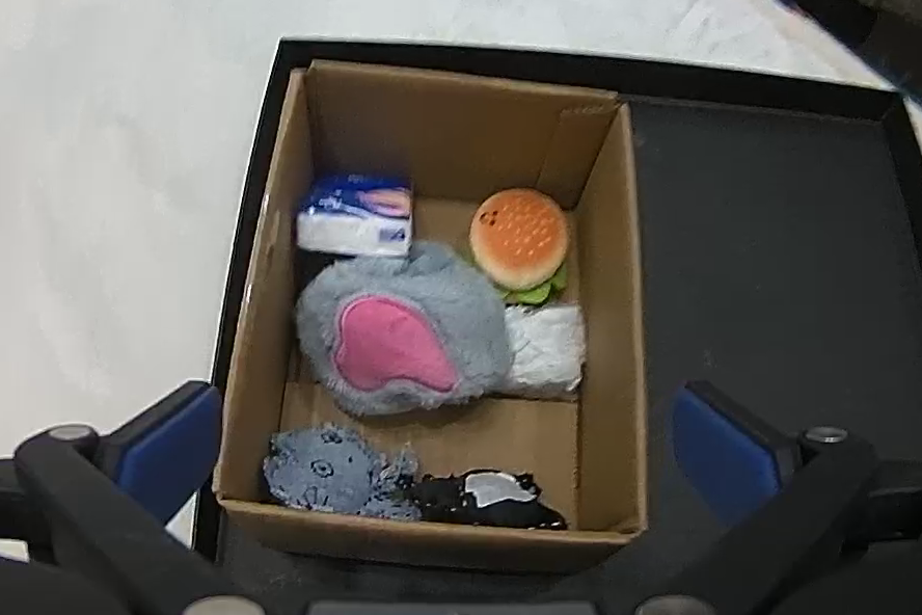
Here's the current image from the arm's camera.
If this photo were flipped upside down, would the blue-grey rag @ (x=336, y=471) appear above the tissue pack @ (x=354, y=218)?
yes
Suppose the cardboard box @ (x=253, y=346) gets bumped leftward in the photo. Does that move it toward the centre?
no
